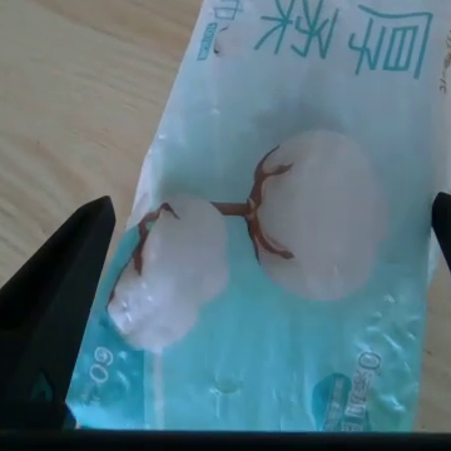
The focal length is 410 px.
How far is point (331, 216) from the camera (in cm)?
12.0
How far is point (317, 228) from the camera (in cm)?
12.0
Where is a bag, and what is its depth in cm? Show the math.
Pixel: (256, 323)
Endpoints: (139, 183), (430, 242)
Apparent size = √((430 − 139)² + (242 − 183)²) = 297 px
Real size ≈ 9.4 cm
Distance = focal length × real size / apparent size = 410 × 9.4 / 297 = 13.0 cm
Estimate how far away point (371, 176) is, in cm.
12.0
